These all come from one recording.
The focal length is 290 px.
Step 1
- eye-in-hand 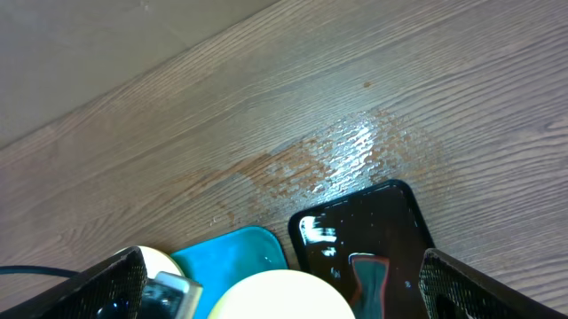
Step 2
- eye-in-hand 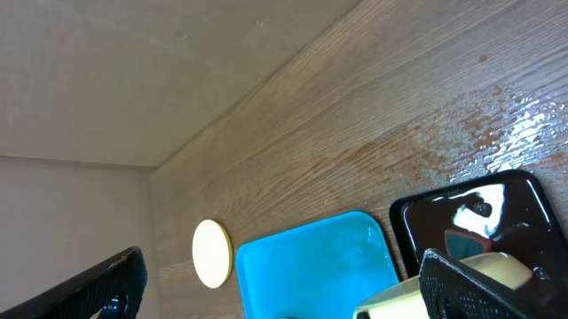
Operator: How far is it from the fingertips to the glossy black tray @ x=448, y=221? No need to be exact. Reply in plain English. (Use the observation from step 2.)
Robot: Distance from the fingertips to the glossy black tray @ x=448, y=221: 406mm.
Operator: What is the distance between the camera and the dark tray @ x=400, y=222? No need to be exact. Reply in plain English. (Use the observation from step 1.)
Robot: The dark tray @ x=400, y=222 is at a depth of 422mm.
